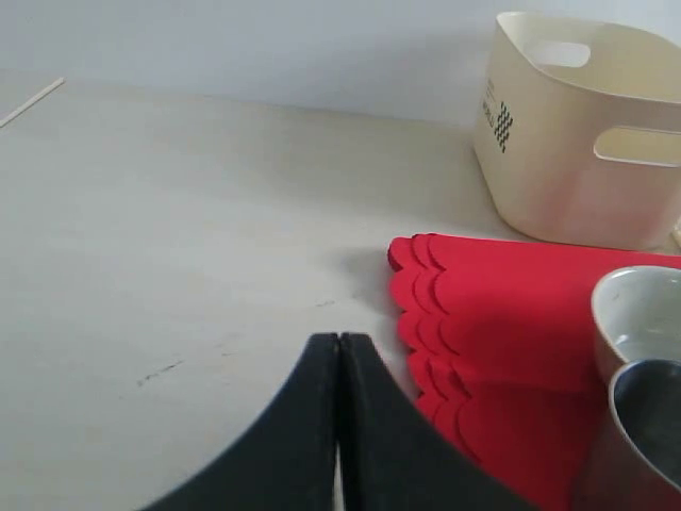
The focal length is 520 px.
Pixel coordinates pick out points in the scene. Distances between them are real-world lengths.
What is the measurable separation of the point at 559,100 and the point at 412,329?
0.21 metres

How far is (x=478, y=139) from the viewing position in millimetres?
585

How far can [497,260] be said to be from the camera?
40.7cm

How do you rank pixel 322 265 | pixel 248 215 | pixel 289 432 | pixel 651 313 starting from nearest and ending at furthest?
pixel 289 432
pixel 651 313
pixel 322 265
pixel 248 215

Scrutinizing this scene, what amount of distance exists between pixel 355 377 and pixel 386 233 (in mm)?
369

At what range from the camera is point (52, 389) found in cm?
30.5

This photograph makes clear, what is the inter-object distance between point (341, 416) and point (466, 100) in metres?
0.61

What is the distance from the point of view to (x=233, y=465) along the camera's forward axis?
6.7cm

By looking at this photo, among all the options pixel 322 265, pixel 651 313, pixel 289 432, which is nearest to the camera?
pixel 289 432

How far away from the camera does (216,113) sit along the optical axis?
24.77 inches

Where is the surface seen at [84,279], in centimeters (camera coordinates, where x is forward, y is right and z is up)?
(38.0, -18.3, -3.4)

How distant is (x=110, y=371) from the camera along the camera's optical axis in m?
0.32

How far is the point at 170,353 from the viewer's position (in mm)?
332

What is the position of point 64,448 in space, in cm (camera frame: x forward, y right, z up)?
(27.7, -14.3, -11.3)

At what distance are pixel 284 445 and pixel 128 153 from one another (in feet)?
1.69

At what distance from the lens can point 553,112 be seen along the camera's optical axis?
1.329ft

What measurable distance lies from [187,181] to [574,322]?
0.35 meters

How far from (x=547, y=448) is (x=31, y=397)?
28.9cm

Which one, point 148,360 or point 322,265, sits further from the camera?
point 322,265

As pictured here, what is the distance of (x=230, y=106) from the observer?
2.132 feet

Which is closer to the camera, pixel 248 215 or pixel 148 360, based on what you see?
pixel 148 360

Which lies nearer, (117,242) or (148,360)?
(148,360)

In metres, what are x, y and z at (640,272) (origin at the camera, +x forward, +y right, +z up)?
(0.327, 0.186, -0.025)
